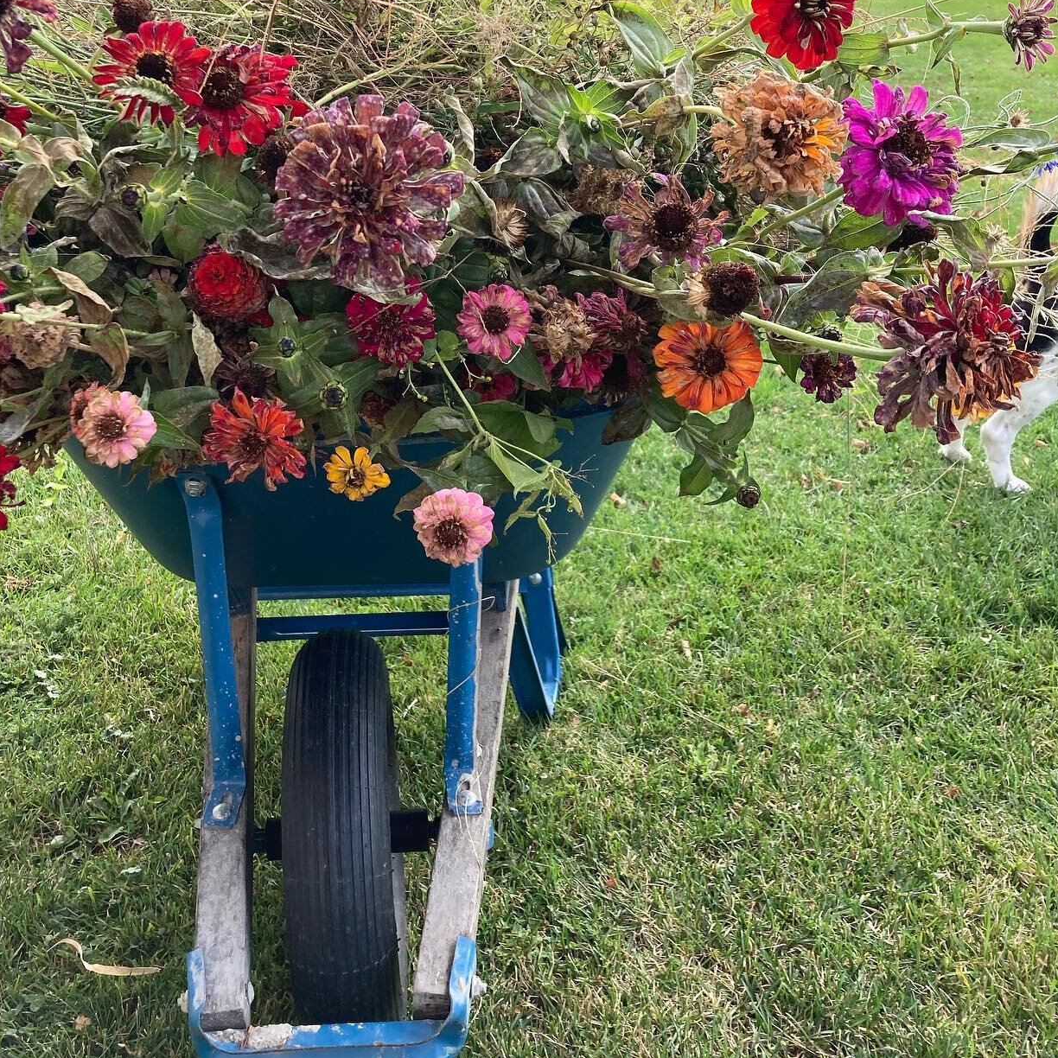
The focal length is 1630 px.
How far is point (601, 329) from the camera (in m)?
1.31
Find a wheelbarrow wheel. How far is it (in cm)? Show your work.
Location: (343, 834)
Edge pixels: (337, 629), (349, 1018)
Apparent size = sqrt((349 - 337)**2 + (1018 - 629)**2) = 389 px
Physical size ~ 37.2 cm
Distance from the camera = focal length * physical size / apparent size = 1630 * 37.2 / 389 = 155.9 cm
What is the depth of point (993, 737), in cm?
227.4
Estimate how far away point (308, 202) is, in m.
1.18
